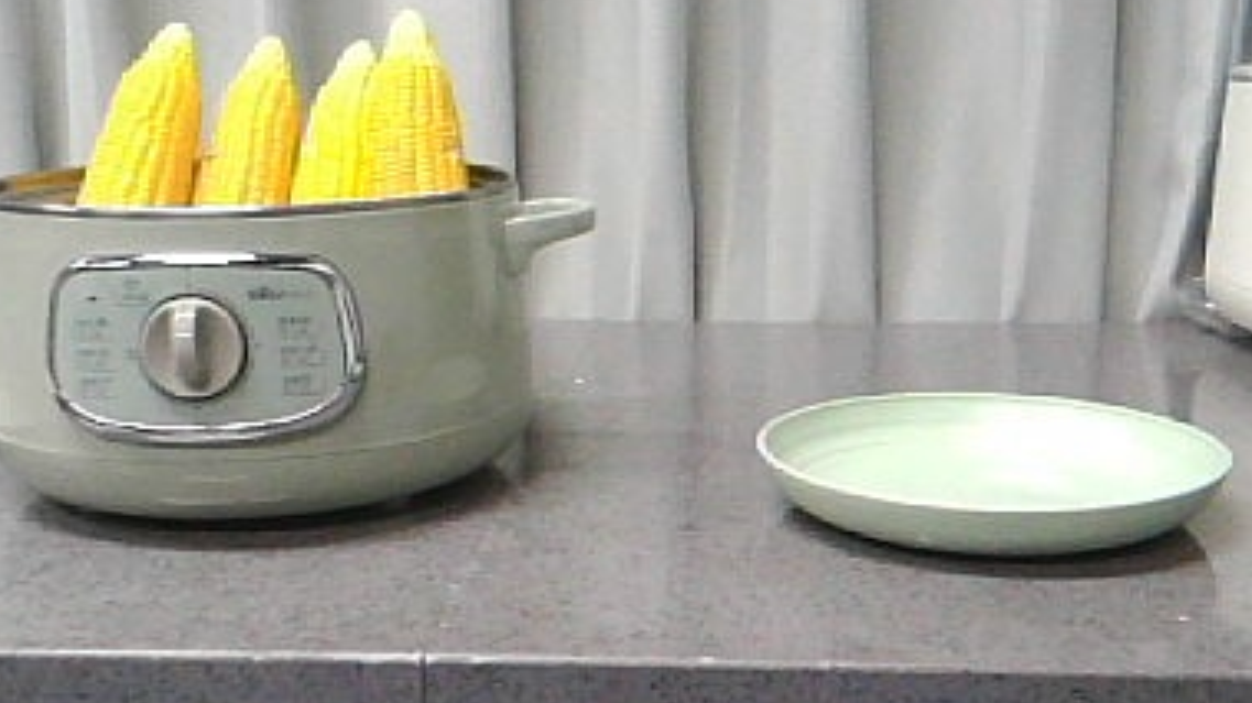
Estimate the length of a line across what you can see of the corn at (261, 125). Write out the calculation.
Real size ~ 4.1 cm
Endpoints: (219, 116), (303, 134)
Apparent size = sqrt((303 - 219)**2 + (134 - 116)**2) = 86 px
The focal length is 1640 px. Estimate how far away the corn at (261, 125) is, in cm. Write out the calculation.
Depth = focal length * real size / apparent size = 1640 * 4.1 / 86 = 78.2 cm
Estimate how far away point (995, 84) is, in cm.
112.1
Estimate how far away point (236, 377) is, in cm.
63.5
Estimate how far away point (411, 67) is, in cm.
77.4
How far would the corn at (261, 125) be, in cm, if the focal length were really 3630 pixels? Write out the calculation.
Depth = focal length * real size / apparent size = 3630 * 4.1 / 86 = 173.1 cm
